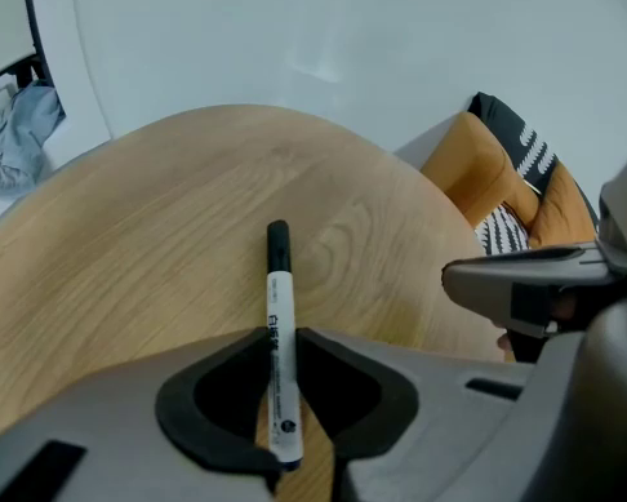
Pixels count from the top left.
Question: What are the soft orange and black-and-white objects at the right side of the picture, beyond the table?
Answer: Cushions or pillows

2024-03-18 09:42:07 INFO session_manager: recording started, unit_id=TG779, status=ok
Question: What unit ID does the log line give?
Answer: TG779

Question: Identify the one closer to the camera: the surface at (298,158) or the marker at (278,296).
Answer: The marker at (278,296).

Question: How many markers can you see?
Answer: One

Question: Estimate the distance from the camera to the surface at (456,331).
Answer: About 14.5 cm.

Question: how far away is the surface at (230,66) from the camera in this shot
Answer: About 49.6 cm.

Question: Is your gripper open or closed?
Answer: It is mostly closed, with its jaws pinched around a marker.

